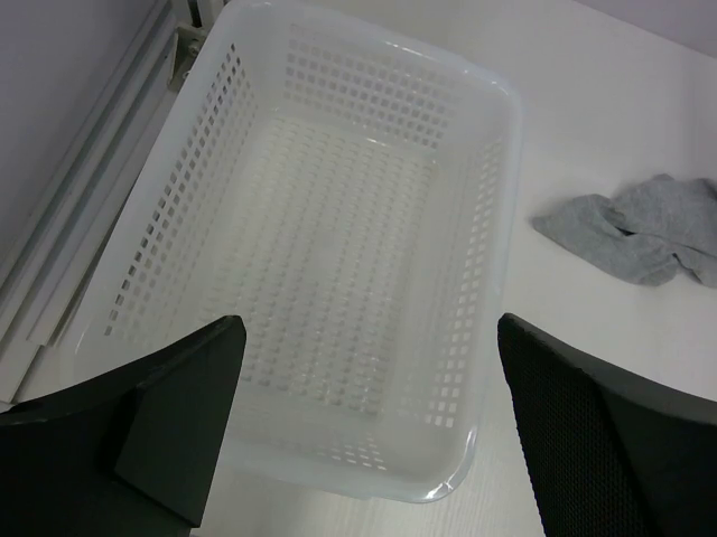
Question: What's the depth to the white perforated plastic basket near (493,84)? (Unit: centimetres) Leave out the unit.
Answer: 37.5

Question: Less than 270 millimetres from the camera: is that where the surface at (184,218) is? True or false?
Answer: false

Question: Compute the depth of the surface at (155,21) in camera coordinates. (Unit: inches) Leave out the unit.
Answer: 17.3

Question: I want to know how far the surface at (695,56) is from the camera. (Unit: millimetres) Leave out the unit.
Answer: 586

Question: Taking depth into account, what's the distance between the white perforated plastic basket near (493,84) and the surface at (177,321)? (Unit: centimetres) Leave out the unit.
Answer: 33.6

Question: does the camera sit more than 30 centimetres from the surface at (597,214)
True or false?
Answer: true

